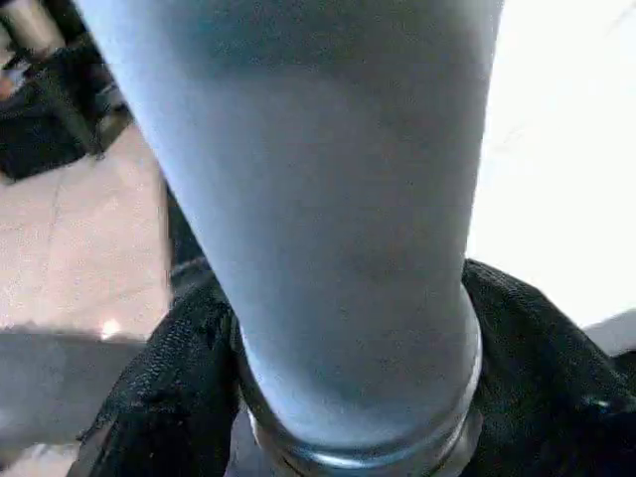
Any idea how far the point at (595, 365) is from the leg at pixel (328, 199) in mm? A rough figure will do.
Just about 52 millimeters.
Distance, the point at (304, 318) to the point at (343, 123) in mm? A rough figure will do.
It comes to 30 millimeters.
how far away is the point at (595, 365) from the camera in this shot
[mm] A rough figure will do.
Depth: 61 millimeters.
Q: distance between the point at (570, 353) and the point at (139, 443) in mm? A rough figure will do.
About 69 millimeters, straight-line.
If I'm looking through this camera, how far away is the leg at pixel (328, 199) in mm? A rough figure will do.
Roughly 47 millimeters from the viewpoint.
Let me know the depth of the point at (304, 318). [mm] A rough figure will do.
Roughly 59 millimeters.
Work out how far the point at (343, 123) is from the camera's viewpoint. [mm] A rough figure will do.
42 millimeters.
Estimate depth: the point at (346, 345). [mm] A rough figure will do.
Somewhere near 62 millimeters.
